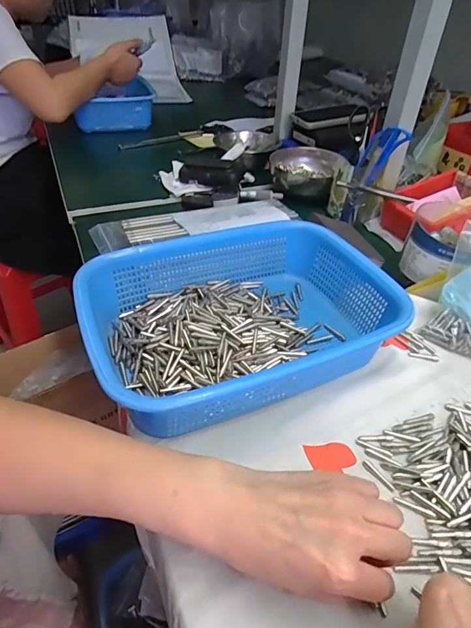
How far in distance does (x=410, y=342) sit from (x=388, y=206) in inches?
9.95

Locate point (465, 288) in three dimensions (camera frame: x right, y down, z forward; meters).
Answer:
(0.239, -0.026, 0.423)

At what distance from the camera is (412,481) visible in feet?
1.03

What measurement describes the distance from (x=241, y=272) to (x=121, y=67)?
2.313ft

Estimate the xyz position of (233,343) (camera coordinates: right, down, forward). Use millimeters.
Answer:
(-2, 29, 395)

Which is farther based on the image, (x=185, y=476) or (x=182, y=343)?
(x=182, y=343)

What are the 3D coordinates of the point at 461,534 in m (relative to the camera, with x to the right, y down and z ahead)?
(0.158, 0.154, 0.284)

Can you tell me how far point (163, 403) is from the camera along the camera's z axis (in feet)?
0.92

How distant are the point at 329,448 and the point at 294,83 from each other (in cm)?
68.6

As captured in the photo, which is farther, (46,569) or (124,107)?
(124,107)

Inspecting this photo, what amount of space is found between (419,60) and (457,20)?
609mm

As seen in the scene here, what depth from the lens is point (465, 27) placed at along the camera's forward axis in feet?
3.04

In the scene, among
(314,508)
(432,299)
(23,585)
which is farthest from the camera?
(23,585)

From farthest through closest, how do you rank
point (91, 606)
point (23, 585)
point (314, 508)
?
1. point (91, 606)
2. point (23, 585)
3. point (314, 508)

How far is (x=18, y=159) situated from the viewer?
3.004ft

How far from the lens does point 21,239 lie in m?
1.02

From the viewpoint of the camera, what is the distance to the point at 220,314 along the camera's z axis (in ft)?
1.37

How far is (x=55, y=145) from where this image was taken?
85.4 cm

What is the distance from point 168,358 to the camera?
0.38 metres

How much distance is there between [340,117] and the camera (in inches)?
30.07

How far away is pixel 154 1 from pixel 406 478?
2.15m

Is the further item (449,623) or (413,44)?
(413,44)

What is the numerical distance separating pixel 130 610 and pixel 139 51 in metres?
1.20
